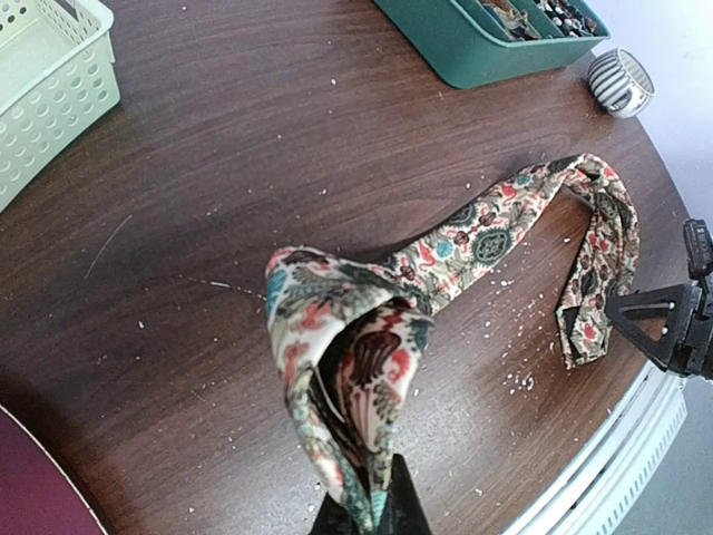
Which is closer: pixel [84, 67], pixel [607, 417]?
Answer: pixel [84, 67]
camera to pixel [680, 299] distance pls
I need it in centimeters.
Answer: 22.7
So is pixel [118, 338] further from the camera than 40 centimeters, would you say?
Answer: no
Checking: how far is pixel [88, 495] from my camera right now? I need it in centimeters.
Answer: 16.6
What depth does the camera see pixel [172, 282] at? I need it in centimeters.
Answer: 22.5
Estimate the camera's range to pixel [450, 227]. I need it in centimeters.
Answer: 28.8
